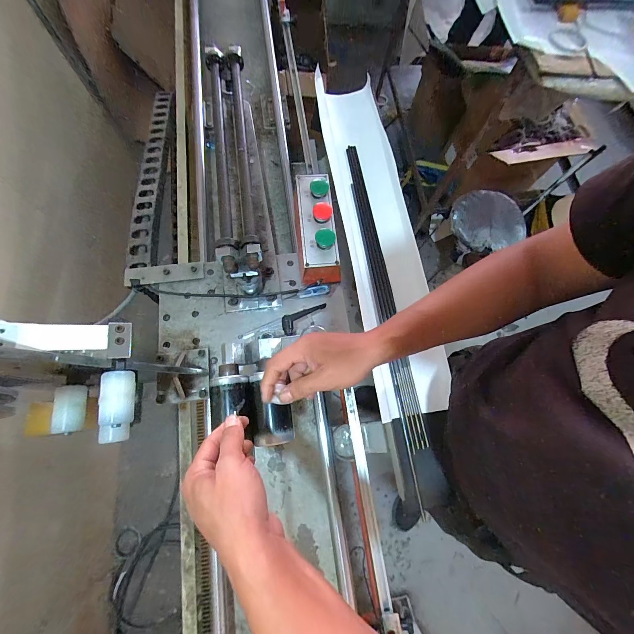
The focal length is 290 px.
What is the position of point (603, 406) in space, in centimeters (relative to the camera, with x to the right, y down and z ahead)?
(21.2, 6.6, 21.7)

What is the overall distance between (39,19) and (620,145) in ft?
7.164

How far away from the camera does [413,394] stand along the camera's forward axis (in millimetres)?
584

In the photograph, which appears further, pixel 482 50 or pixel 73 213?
pixel 482 50

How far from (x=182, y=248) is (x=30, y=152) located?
765 millimetres

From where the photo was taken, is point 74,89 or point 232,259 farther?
point 74,89

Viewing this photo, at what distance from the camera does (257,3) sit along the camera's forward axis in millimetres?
964

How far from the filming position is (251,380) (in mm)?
437

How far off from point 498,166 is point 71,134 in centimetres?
169.3

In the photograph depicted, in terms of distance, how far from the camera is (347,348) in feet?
1.126

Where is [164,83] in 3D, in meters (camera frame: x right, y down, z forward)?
(-0.876, -1.342, 1.697)

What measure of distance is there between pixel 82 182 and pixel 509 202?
65.94 inches

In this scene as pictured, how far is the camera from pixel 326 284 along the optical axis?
64.1 centimetres

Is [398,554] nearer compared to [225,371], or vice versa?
[225,371]

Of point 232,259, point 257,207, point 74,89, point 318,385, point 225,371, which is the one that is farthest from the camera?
point 74,89

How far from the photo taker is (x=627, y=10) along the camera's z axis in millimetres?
737

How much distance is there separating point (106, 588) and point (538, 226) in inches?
85.57

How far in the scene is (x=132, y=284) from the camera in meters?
0.637

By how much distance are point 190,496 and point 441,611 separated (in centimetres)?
128.5

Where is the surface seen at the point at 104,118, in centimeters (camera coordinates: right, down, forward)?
(-92.3, -86.4, 128.3)

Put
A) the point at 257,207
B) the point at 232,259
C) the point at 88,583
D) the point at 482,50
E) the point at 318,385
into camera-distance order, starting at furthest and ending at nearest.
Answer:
1. the point at 482,50
2. the point at 88,583
3. the point at 257,207
4. the point at 232,259
5. the point at 318,385

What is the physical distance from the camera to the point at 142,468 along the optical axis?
1158 millimetres

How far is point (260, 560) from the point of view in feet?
0.746
